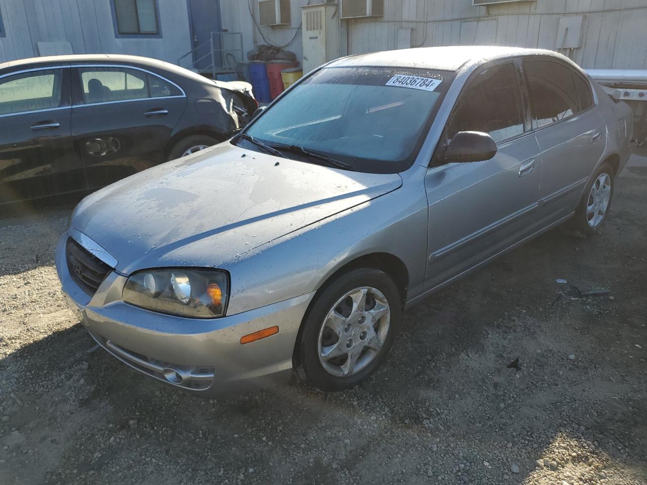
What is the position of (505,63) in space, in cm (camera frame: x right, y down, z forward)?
(120, -118, 341)

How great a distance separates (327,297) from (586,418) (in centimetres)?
142

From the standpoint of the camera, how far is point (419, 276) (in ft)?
9.55

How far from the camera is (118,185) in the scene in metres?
3.15

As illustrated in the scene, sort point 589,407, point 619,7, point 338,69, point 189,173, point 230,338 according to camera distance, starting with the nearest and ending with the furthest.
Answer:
point 230,338
point 589,407
point 189,173
point 338,69
point 619,7

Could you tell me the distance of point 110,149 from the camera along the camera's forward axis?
17.6 ft

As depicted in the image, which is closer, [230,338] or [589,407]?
[230,338]

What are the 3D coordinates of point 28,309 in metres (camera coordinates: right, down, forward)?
(-2.03, 0.46, 3.57)

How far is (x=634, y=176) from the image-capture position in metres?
6.72

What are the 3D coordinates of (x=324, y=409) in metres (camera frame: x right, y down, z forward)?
(0.01, 0.85, 2.65)

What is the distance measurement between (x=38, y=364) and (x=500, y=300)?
2.98 m

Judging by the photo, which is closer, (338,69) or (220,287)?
(220,287)

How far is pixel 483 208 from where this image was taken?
3.14 metres

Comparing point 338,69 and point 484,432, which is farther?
point 338,69

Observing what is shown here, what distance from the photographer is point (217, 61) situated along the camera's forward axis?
47.0ft

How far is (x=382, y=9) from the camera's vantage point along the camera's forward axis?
10867mm

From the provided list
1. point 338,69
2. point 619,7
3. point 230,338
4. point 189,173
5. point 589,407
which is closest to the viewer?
point 230,338

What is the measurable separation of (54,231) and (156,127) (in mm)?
1524

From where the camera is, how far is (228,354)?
2.17 metres

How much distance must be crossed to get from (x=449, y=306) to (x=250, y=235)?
183cm

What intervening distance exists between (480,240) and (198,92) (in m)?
4.00

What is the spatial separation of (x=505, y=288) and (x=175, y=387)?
8.37 feet

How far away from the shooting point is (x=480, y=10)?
9320 millimetres
